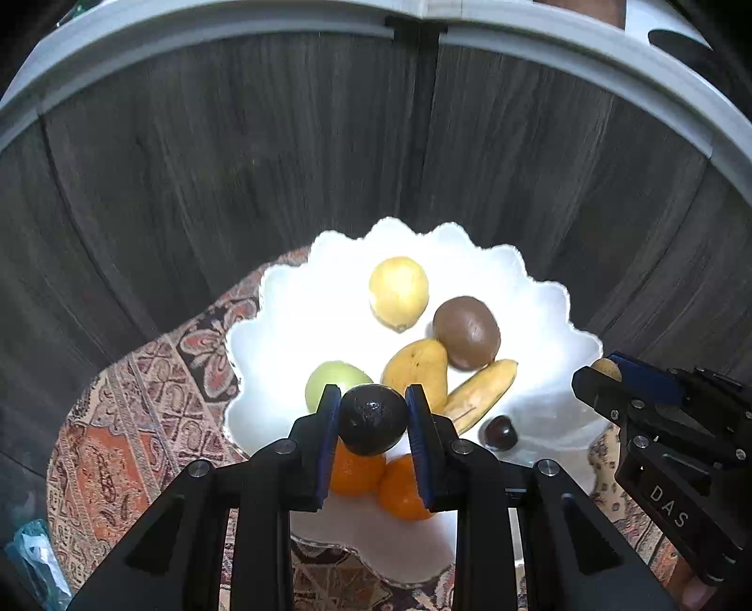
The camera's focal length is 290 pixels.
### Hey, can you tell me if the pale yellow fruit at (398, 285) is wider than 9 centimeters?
no

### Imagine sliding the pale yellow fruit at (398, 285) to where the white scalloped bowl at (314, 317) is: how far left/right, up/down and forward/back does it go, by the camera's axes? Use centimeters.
6.9 centimeters left / 2.6 centimeters down / 0.2 centimeters forward

